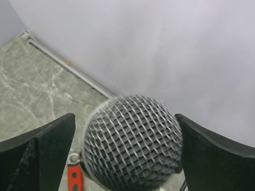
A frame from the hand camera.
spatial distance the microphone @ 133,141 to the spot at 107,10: 9.4 inches.
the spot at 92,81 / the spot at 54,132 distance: 18.1 inches.
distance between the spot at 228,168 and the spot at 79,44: 17.3 inches.
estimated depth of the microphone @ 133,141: 4.3 inches.
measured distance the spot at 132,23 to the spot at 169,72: 4.0 inches.
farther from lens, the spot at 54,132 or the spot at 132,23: The spot at 132,23.
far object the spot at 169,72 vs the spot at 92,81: The spot at 92,81.
